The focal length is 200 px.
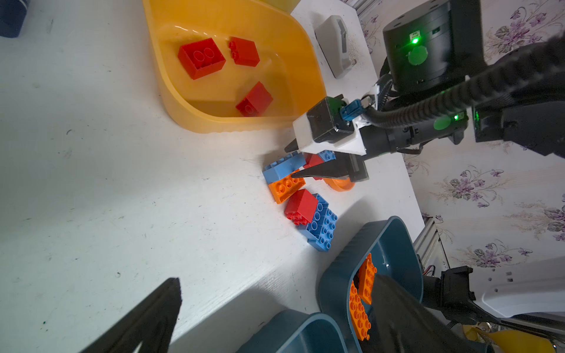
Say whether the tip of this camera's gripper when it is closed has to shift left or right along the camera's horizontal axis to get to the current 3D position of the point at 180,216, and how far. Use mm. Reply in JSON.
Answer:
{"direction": "left", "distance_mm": 110}

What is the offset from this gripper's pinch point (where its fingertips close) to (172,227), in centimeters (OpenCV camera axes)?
(-11.5, 0.3, 12.2)

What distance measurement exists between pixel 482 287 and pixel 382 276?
435 mm

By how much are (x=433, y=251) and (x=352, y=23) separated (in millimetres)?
726

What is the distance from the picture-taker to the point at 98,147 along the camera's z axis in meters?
0.19

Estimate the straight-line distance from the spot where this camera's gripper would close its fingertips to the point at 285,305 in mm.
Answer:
222

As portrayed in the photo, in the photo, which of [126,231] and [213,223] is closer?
[126,231]

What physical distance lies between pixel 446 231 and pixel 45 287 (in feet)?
3.07

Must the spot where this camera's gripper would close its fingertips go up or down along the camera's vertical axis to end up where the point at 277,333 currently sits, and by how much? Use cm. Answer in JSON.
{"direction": "down", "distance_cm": 11.5}

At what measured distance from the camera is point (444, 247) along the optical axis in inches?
27.62

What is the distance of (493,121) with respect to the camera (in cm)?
17.0

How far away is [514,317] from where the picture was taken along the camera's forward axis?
12.45 inches

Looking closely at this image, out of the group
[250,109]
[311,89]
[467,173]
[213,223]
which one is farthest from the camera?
[467,173]

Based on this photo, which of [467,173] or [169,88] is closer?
[169,88]

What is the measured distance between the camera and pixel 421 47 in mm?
172

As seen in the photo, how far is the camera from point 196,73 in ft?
0.81

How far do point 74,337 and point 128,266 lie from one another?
55 mm

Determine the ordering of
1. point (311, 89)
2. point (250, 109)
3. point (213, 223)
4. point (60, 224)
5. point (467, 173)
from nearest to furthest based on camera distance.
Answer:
point (60, 224) → point (213, 223) → point (250, 109) → point (311, 89) → point (467, 173)

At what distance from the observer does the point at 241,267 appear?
0.25 metres

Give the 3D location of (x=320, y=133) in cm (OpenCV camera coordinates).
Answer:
(3.5, -3.3, 17.1)

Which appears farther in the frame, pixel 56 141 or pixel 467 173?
pixel 467 173

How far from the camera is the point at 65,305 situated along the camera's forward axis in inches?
6.31

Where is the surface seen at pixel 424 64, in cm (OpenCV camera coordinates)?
(13.1, -9.3, 17.8)

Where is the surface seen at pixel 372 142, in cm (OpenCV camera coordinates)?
(10.9, -3.5, 23.1)

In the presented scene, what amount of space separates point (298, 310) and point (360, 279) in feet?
0.45

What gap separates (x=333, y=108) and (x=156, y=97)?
0.20 m

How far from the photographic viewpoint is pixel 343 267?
30.6 cm
